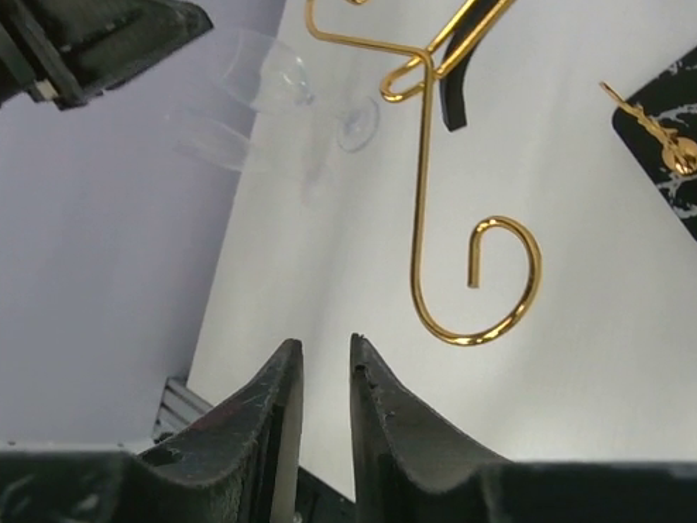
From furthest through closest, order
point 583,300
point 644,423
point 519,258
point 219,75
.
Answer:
point 219,75
point 519,258
point 583,300
point 644,423

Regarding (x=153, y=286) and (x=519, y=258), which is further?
(x=153, y=286)

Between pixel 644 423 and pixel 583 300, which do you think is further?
pixel 583 300

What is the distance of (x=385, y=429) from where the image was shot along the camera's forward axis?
86 millimetres

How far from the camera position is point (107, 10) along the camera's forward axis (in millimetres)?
294

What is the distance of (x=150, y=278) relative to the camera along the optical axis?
2.826 ft

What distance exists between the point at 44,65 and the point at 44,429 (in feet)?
2.21

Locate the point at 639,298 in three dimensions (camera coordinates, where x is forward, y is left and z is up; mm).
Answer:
(412, -217, -27)

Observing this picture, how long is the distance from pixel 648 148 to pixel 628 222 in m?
0.06

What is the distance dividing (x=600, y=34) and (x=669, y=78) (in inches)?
3.68

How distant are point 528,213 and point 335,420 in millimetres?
304

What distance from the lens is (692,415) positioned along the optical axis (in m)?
0.37

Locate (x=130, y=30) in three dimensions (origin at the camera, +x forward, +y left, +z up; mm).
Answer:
(299, 118, 126)

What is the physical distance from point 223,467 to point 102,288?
2.714 feet

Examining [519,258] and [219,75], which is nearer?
[519,258]

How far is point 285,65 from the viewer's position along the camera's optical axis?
1.955ft

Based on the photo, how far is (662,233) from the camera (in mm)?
411

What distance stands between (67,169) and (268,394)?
0.78 meters

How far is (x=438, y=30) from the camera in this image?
0.63 metres

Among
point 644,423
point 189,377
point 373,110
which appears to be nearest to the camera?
point 644,423

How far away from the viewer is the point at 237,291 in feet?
2.67

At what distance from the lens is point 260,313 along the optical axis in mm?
759

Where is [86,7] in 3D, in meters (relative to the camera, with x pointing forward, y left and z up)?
(0.291, 0.138, 0.134)
